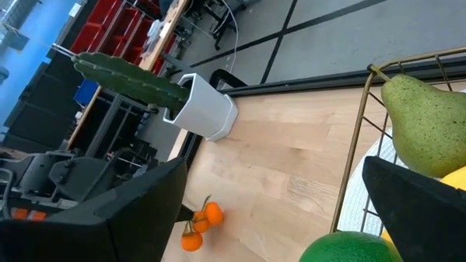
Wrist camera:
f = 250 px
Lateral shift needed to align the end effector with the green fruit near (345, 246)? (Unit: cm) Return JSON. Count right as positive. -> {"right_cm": 4.8}
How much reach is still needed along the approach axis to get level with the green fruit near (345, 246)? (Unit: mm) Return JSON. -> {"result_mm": 22}
